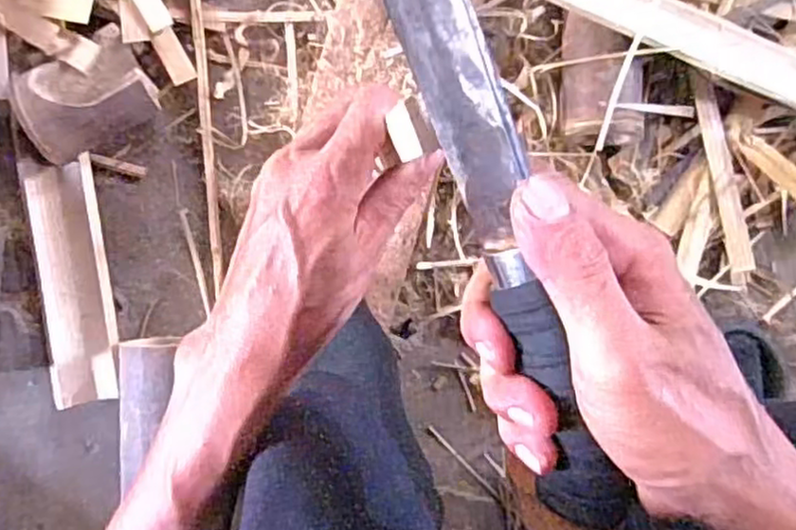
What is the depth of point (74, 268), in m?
0.589
